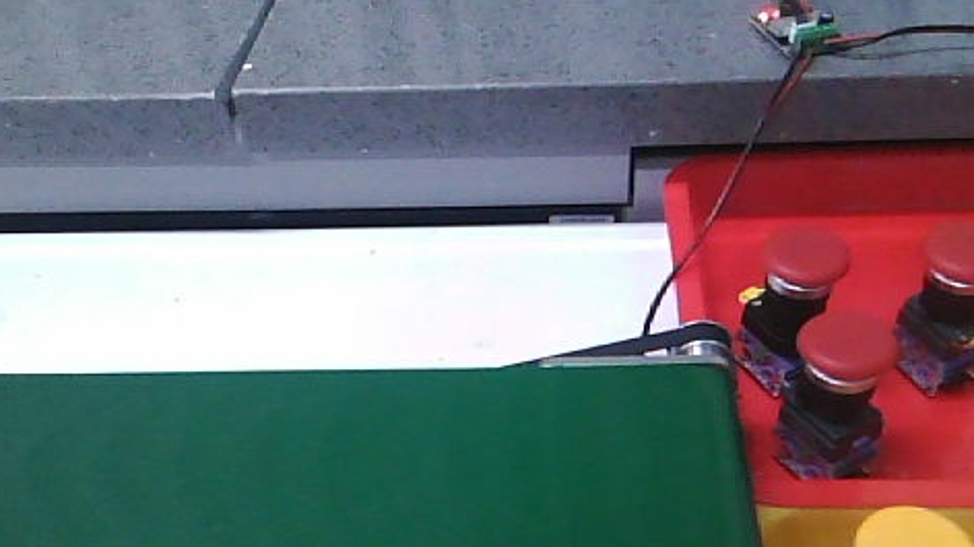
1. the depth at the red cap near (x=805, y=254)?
approximately 0.441 m
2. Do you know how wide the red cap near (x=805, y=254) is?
approximately 0.036 m
